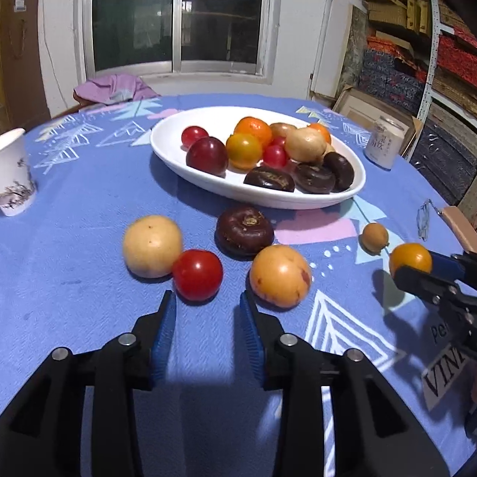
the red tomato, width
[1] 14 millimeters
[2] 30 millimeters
[2] 30 millimeters
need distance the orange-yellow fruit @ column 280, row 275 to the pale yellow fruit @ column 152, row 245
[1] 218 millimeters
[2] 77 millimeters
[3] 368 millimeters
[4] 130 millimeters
[2] 77 millimeters
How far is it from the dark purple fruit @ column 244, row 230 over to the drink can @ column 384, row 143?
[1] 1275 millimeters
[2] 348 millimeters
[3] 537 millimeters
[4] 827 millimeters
[2] 348 millimeters
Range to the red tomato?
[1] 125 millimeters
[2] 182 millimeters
[1] 125 millimeters
